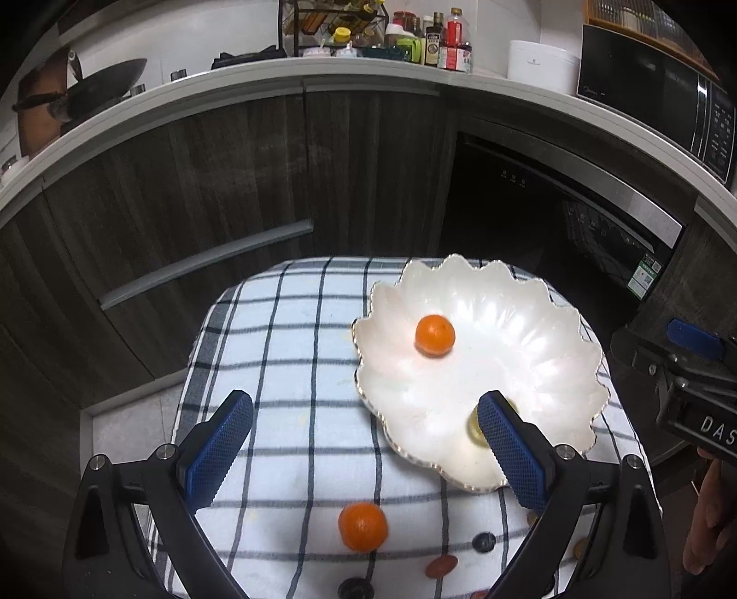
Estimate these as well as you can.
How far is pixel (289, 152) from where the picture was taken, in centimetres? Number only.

51.4

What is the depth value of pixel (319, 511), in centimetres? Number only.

20.5

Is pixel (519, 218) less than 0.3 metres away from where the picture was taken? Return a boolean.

false

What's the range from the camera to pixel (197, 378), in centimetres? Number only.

28.3

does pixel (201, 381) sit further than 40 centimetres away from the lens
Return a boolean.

false

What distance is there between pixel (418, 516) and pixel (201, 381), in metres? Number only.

0.271

